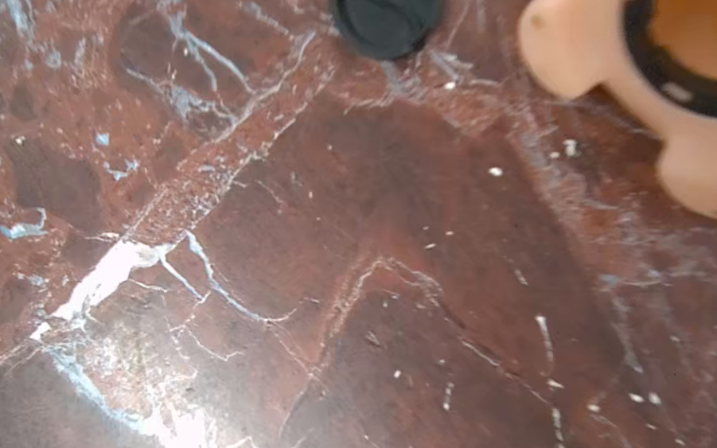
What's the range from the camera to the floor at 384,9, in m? It's roughly 0.190 m from the lens.
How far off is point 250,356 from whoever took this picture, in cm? Point 250,356 sits about 17.9 cm away.
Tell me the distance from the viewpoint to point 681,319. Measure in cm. Roughly 17.1 cm from the viewpoint.
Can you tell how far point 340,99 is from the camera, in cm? 18.9 cm or so.
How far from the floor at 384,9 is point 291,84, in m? Roughly 0.038 m in a straight line.
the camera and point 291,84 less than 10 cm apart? No
